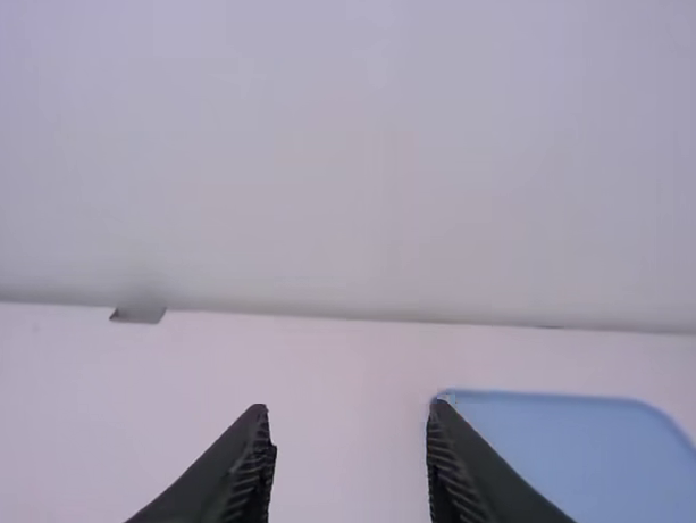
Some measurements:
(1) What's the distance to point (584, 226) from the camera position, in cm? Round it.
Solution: It's about 57 cm away.
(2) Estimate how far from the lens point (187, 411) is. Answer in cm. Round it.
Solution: I'd say 45 cm.
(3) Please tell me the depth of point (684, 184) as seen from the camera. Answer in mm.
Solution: Estimated at 546 mm.
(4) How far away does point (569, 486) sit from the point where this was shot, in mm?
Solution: 406 mm.
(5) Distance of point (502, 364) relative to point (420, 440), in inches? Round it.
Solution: Best guess: 7 in.
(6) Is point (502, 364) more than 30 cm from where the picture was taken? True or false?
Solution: true
